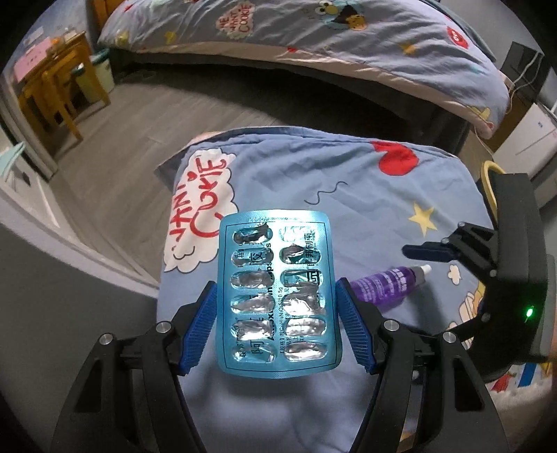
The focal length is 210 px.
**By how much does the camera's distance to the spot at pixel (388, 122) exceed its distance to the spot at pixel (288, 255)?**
How much farther the spot at pixel (388, 122) is than the spot at pixel (288, 255) from the camera: 57.3 centimetres.

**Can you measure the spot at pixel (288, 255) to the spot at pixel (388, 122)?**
The Euclidean distance from the spot at pixel (288, 255) to the spot at pixel (388, 122) measures 83.9 centimetres.

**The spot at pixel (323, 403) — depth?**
The distance from the camera to the spot at pixel (323, 403) is 14.8 centimetres.

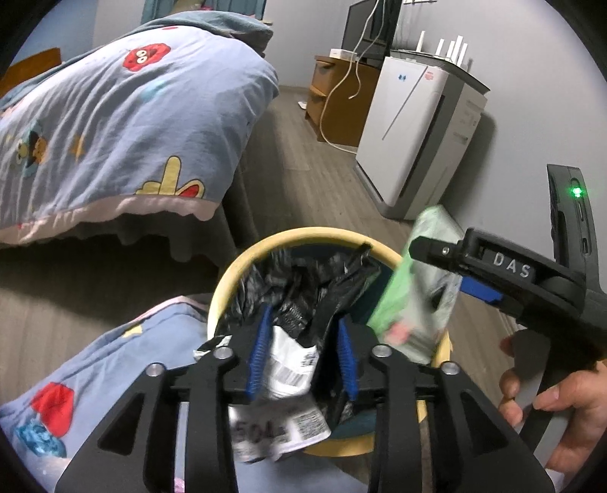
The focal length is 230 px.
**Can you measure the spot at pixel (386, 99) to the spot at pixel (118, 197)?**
The Euclidean distance from the spot at pixel (386, 99) to the spot at pixel (118, 197) measures 89.2 centimetres.

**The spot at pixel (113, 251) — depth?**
The distance from the camera to the spot at pixel (113, 251) is 49.5 centimetres.

